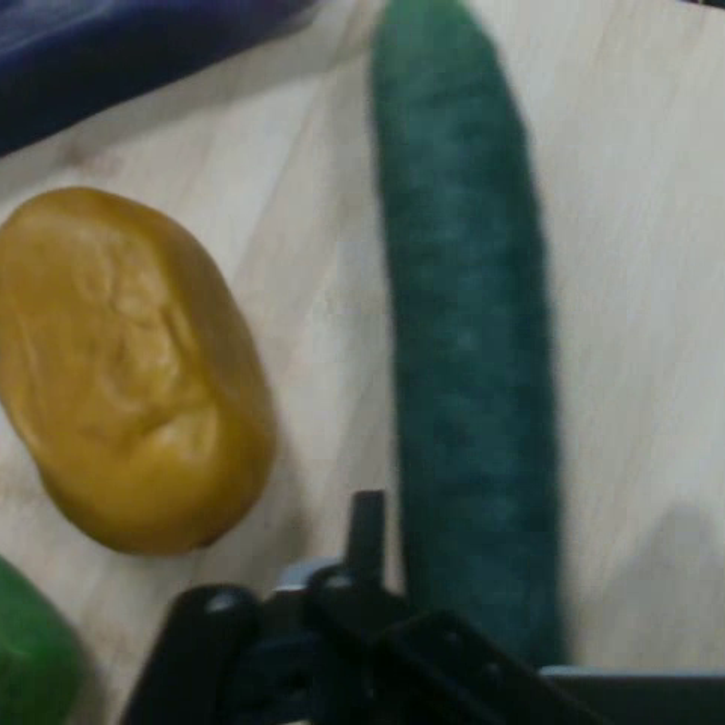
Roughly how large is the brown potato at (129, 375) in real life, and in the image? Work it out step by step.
Actual span ≈ 8.6 cm
Opposite edges: (39, 195), (212, 541)
Apparent span = √((212 - 39)² + (541 - 195)²) = 387 px
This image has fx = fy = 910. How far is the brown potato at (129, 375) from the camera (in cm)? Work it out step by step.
Depth = focal length × actual span / apparent span = 910 × 8.6 / 387 = 20.2 cm
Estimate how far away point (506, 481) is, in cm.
19.3
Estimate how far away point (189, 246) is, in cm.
22.3
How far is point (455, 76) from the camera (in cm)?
21.0
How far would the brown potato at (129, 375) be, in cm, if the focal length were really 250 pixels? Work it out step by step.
Depth = focal length × actual span / apparent span = 250 × 8.6 / 387 = 5.6 cm
